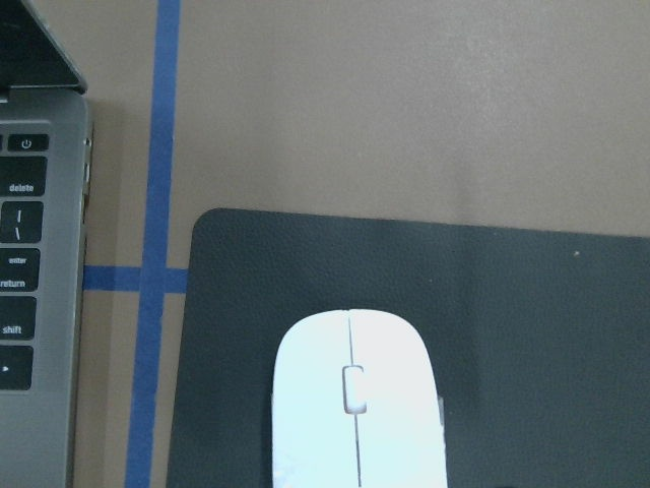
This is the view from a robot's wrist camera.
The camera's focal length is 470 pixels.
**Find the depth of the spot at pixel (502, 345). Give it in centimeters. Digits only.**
18.0

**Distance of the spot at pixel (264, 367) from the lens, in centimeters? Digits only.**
18.2

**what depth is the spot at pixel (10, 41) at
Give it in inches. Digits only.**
6.5

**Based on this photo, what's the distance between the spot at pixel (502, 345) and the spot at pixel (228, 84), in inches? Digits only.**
6.0

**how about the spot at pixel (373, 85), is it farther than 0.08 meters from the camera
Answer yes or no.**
yes

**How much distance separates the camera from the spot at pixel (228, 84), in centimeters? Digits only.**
19.7

